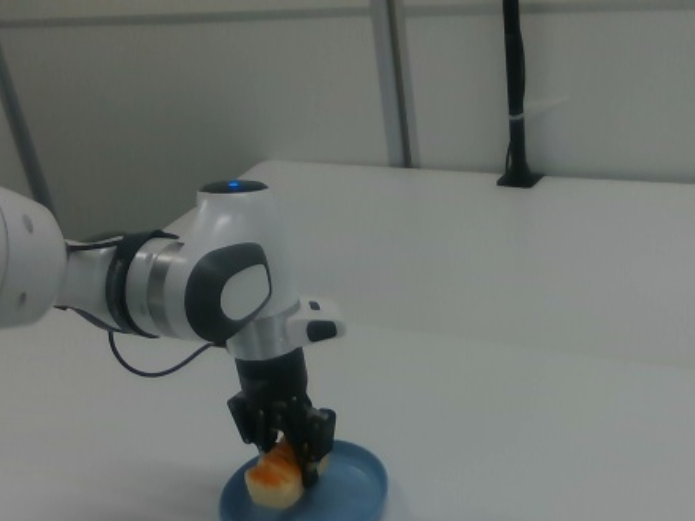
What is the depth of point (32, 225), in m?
0.688
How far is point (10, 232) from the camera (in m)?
0.669
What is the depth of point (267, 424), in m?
1.080
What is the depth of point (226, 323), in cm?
89.3
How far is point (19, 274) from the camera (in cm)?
67.7
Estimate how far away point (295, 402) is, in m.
1.038
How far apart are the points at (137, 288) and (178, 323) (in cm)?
5.2
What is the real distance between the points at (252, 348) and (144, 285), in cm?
14.4
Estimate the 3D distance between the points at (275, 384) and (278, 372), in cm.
1.4
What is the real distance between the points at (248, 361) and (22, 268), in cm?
36.8
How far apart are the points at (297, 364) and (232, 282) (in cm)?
16.5
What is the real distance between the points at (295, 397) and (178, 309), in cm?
20.4
